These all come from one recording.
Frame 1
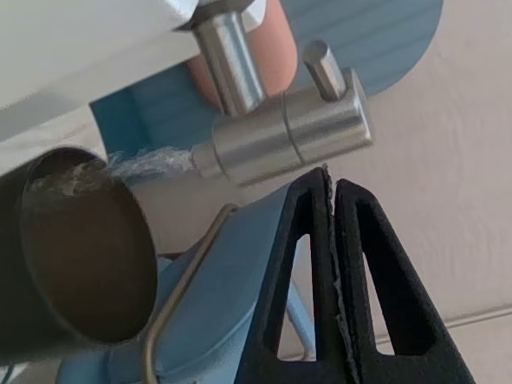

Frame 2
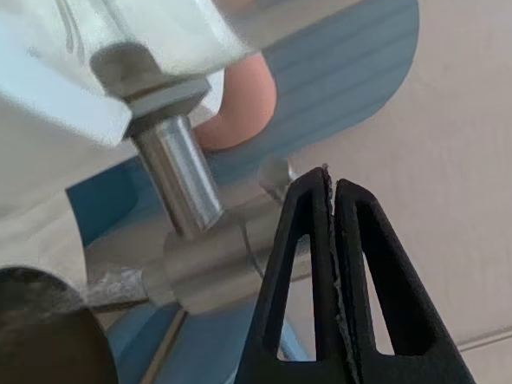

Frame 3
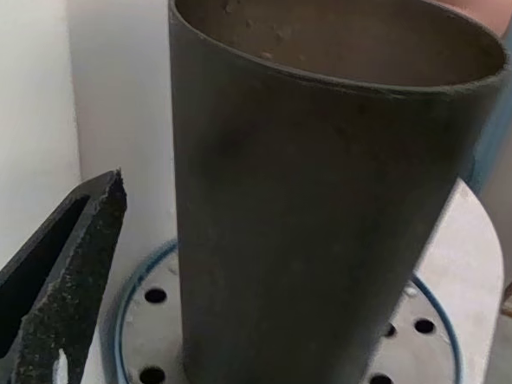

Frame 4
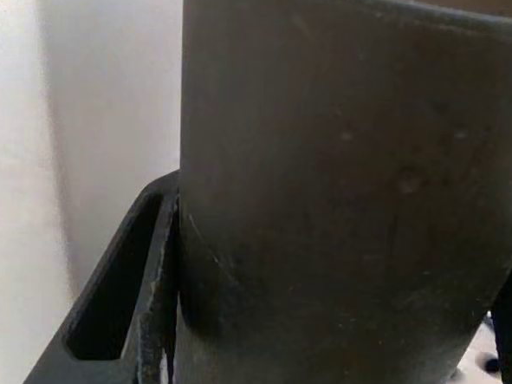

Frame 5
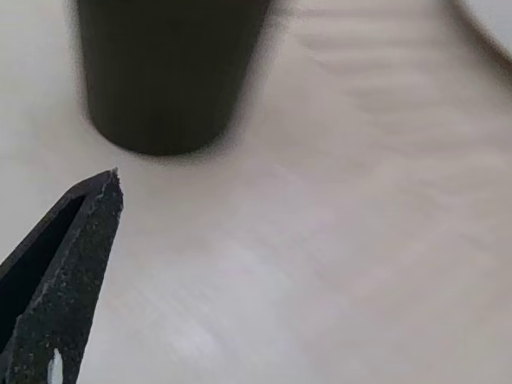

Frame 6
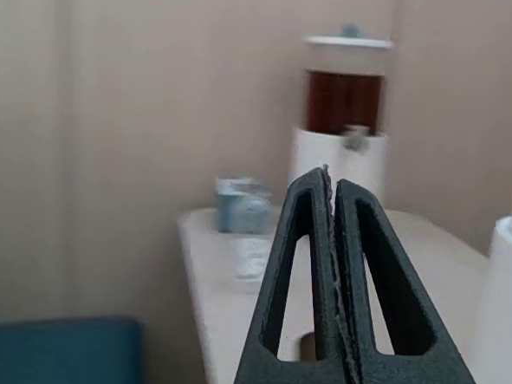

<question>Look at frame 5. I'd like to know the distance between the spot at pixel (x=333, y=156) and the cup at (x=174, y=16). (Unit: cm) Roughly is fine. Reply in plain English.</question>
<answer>Approximately 10 centimeters.</answer>
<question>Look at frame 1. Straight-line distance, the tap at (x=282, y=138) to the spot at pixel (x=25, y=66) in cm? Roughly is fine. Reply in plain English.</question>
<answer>Around 8 centimeters, point to point.</answer>
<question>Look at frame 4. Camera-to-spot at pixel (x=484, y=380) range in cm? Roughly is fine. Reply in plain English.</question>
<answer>I'd say 17 centimeters.</answer>
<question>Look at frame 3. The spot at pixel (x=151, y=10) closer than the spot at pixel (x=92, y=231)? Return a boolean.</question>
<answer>false</answer>
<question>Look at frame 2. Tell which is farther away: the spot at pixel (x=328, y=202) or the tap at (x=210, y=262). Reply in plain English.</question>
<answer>Probably the tap at (x=210, y=262).</answer>
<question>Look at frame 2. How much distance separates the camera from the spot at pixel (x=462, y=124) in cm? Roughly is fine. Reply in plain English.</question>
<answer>That's 100 centimeters.</answer>
